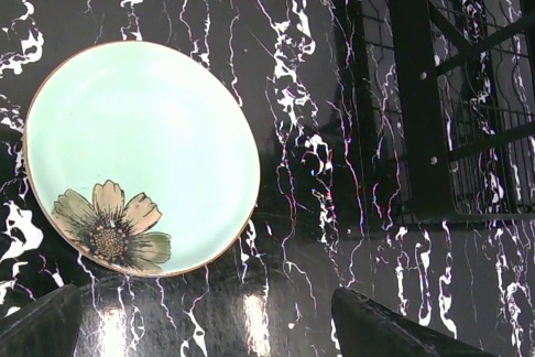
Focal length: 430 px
For the teal plate at pixel [141, 150], the width is 8 inches.
From the lens, the teal plate at pixel [141, 150] is about 14 inches away.
